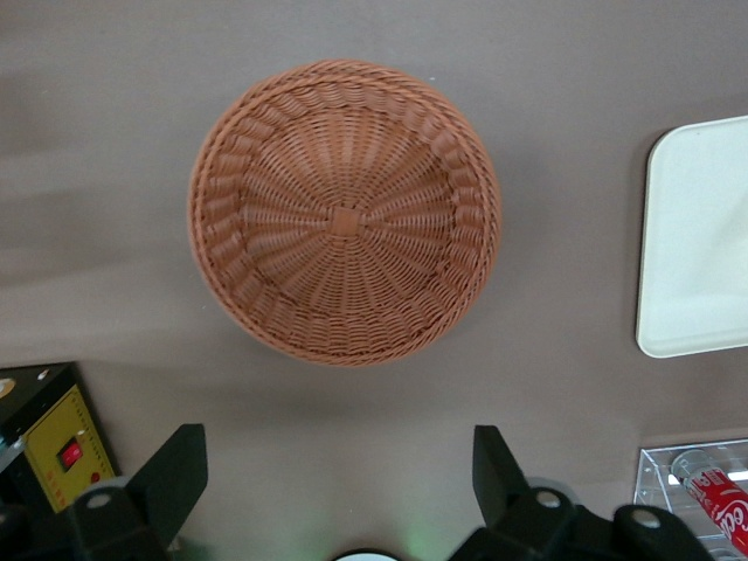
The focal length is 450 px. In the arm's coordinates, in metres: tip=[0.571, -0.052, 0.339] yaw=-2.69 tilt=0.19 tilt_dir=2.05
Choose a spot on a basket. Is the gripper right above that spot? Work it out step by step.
Basket: pixel (346, 210)
Spot straight below the gripper: (361, 226)
Gap right in the image ≈ -0.015 m
Gap up in the image ≈ 0.016 m
Image right, in the arm's axes = (cos(yaw), sin(yaw)) = (cos(-2.69), sin(-2.69)) = (-0.900, -0.436)
Image up, in the arm's axes = (-sin(yaw), cos(yaw)) = (0.436, -0.900)
Move = gap right · image right + gap up · image up = -0.015 · (-0.900, -0.436) + 0.016 · (0.436, -0.900) = (0.020, -0.008) m
Target = tip + move = (0.571, -0.052) + (0.020, -0.008) = (0.591, -0.060) m
Length of the move = √(0.020² + (-0.008)²) = 0.022 m
Lined up (within 0.02 m)? 0.022 ≥ 0.02, so no
